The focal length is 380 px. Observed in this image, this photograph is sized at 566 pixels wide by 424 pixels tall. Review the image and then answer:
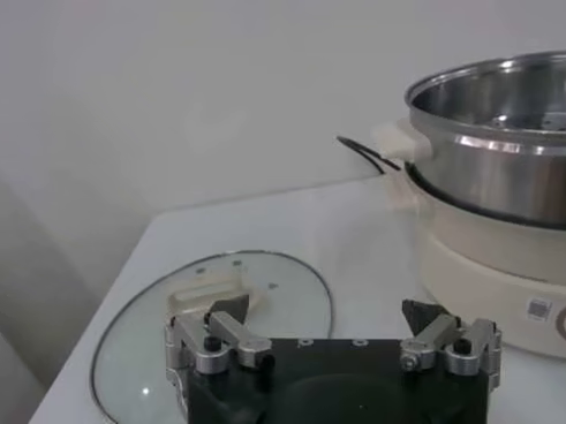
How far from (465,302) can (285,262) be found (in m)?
0.25

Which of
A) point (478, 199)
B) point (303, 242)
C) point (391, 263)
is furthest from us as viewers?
point (303, 242)

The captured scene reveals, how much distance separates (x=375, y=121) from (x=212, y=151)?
30.1 centimetres

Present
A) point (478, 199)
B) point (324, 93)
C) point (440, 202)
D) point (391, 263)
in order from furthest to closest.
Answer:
point (324, 93) > point (391, 263) > point (440, 202) > point (478, 199)

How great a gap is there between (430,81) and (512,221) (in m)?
0.22

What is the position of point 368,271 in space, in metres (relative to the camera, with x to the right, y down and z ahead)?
(0.114, 0.079, 0.501)

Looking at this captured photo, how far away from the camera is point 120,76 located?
0.64 meters

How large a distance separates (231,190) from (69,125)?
0.30m

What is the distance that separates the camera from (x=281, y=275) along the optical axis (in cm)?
51.9

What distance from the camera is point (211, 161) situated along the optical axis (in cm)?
71.3

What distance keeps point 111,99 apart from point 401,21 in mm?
498

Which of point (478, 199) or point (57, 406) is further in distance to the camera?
point (57, 406)

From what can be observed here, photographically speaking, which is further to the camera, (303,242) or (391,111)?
(391,111)

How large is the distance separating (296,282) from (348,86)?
1.171ft

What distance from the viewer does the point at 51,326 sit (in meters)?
0.88

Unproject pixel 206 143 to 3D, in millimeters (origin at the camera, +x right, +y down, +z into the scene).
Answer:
(-136, -124, 696)

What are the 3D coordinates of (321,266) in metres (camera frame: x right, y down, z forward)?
(0.054, 0.076, 0.527)

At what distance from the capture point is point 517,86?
44.6cm

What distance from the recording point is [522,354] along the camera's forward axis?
1.144ft

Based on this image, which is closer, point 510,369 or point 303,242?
point 510,369

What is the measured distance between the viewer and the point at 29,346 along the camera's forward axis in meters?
0.91

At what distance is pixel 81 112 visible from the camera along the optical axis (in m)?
0.67

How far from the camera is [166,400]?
375mm
